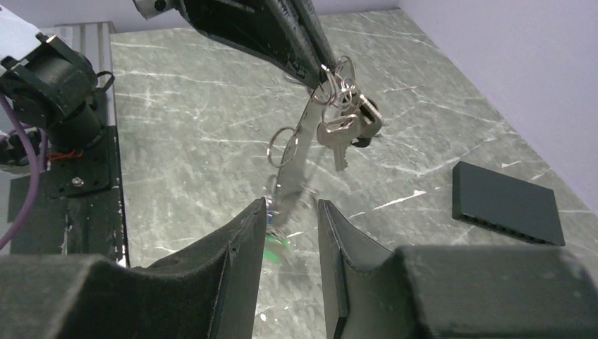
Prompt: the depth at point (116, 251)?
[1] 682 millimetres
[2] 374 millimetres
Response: [2] 374 millimetres

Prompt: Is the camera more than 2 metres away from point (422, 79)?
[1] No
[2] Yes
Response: [1] No

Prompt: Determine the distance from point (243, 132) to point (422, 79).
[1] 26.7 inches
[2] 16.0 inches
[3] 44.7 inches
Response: [2] 16.0 inches

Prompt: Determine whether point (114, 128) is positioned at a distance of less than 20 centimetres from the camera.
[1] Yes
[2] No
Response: [2] No

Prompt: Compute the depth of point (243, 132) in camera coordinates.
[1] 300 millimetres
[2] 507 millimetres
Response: [2] 507 millimetres

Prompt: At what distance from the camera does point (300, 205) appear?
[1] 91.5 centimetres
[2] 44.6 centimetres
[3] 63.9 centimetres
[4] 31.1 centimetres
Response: [2] 44.6 centimetres

